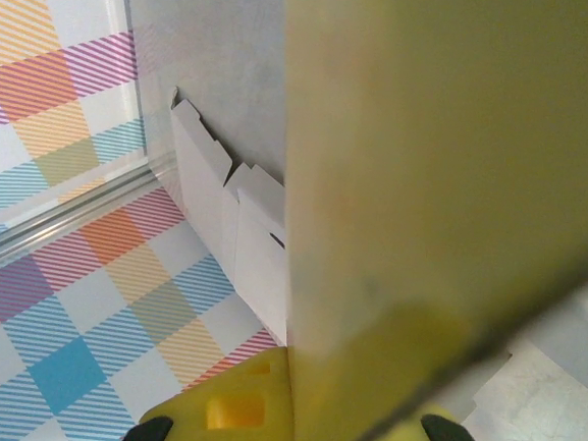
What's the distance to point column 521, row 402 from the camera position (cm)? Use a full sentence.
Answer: The image puts point column 521, row 402 at a depth of 27.0 centimetres.
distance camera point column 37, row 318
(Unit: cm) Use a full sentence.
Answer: The distance between the lens and point column 37, row 318 is 65.7 centimetres.
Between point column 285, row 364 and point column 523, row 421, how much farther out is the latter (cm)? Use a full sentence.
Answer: The depth of point column 523, row 421 exceeds that of point column 285, row 364 by 19.6 centimetres.
